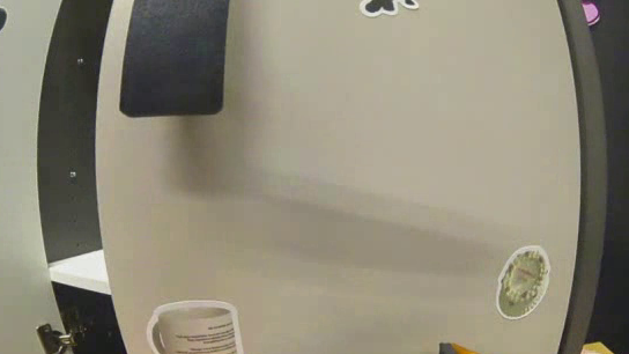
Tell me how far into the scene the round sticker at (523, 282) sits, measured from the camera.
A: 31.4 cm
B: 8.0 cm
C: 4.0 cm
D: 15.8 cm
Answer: D
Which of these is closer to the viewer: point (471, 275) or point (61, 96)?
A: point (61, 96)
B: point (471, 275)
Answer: B
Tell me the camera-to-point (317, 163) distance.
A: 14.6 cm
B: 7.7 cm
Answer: A
